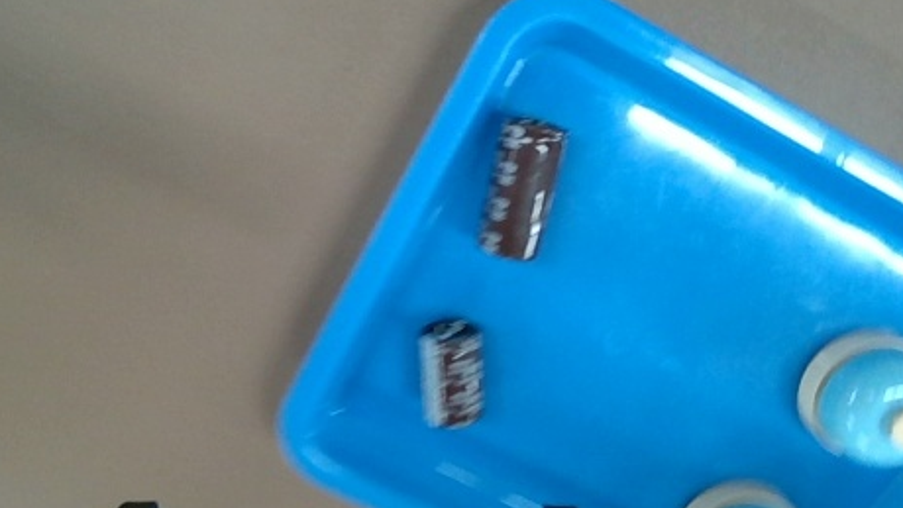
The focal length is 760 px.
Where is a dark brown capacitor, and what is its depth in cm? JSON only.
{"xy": [532, 144], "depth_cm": 32.9}
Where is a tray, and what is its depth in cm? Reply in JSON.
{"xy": [725, 236], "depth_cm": 36.5}
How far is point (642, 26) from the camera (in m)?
0.312
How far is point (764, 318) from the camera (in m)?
0.375
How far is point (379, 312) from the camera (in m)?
0.377
